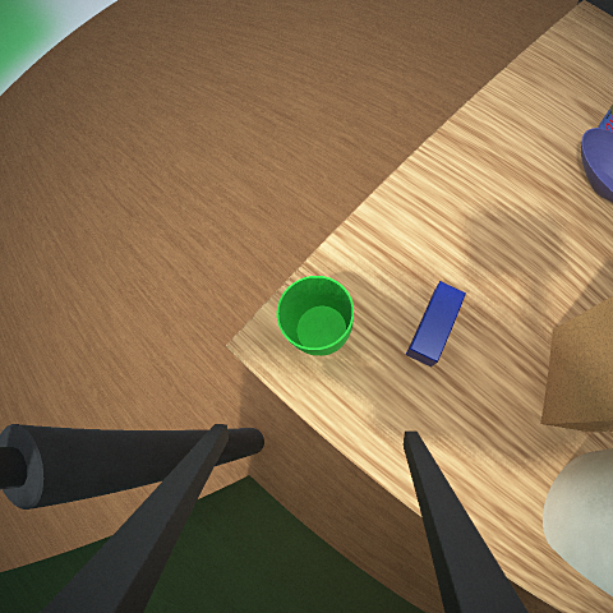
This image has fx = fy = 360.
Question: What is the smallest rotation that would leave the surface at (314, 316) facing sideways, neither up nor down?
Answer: About 89 deg.

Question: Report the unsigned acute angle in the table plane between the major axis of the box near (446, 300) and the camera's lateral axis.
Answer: About 62 deg.

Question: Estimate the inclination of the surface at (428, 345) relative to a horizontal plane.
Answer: About 0 deg.

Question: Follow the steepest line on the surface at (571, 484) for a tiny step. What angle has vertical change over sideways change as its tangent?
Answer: About 84 deg.

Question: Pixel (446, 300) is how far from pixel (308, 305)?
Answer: About 107mm.

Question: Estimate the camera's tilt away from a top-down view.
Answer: About 19 deg.

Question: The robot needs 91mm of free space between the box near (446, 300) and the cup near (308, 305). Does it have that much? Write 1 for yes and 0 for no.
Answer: 0

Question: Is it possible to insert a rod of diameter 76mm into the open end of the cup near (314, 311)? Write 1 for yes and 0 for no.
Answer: 0

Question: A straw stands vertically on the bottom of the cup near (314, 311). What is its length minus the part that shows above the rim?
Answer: About 48mm.

